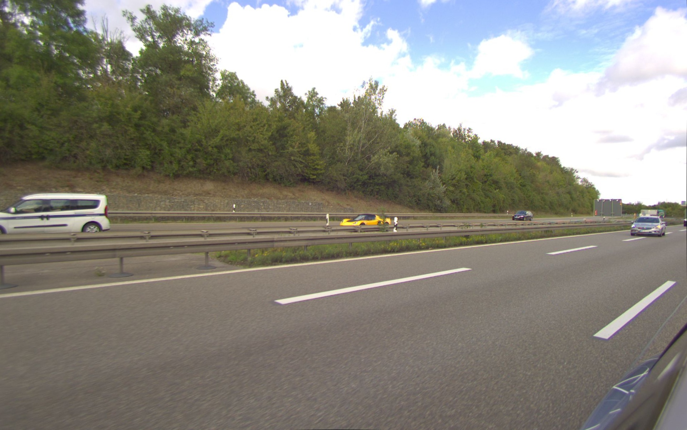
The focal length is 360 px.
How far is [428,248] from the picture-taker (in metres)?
14.8

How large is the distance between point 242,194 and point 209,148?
4319mm

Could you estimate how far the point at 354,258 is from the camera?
11467 millimetres

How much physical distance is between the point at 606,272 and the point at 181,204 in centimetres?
2491

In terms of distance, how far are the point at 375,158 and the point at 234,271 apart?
105ft

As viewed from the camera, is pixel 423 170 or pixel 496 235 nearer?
pixel 496 235

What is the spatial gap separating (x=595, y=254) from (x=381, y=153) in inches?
1098

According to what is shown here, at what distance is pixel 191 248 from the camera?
350 inches

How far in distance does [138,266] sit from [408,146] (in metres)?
43.9

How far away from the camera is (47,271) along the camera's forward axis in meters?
8.57

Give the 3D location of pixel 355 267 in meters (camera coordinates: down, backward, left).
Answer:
(1.46, -9.56, -0.45)

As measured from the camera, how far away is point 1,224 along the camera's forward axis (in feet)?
44.8

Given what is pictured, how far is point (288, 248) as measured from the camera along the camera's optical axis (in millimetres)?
11822

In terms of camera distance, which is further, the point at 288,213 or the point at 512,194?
the point at 512,194

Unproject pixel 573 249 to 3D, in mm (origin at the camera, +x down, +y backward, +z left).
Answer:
(1535, -14830, -9783)

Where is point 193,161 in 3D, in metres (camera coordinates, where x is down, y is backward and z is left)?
(-3.71, -27.79, 11.42)

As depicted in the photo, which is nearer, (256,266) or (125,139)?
(256,266)

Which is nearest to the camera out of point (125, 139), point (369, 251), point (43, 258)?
point (43, 258)

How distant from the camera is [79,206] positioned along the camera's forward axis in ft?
49.7

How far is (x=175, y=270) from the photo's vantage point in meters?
8.90

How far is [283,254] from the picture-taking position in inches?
406

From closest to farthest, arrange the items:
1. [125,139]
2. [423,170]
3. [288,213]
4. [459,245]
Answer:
[459,245]
[125,139]
[288,213]
[423,170]

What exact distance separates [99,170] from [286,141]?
53.6 feet
